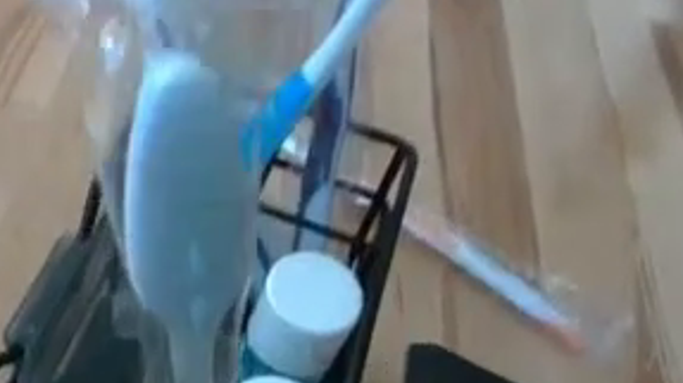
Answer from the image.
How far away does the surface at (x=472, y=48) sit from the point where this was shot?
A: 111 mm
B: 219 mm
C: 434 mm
C
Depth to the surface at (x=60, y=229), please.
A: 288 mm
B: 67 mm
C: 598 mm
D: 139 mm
A
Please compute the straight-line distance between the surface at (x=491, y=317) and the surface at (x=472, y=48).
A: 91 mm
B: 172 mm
B
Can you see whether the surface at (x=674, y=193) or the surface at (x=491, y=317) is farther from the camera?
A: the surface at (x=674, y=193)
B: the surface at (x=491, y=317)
A
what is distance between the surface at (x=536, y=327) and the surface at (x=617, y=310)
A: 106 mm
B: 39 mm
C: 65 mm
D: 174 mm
B
